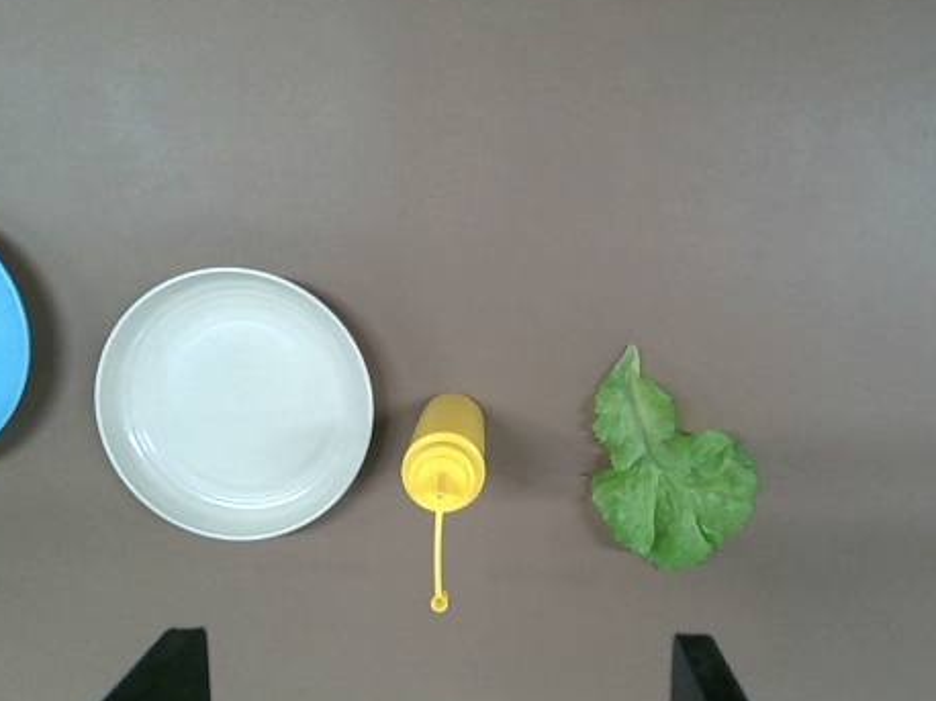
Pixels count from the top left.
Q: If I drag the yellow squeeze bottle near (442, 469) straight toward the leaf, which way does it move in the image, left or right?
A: right
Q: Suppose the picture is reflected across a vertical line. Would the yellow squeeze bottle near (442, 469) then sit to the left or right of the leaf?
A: right
